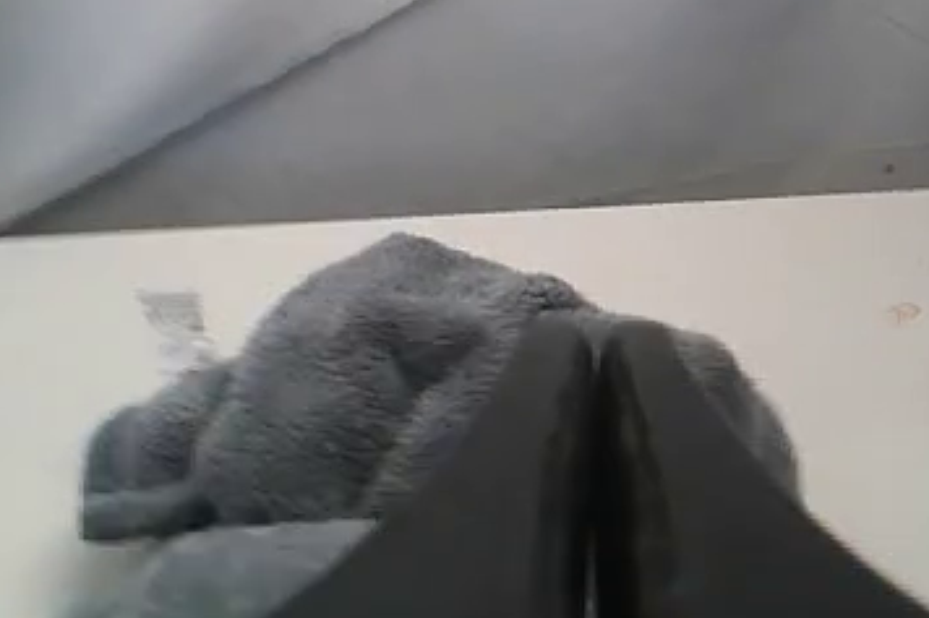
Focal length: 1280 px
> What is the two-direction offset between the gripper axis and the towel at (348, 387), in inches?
Left 3.0 in, then down 6.3 in.
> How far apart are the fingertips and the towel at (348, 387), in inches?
12.9 in.
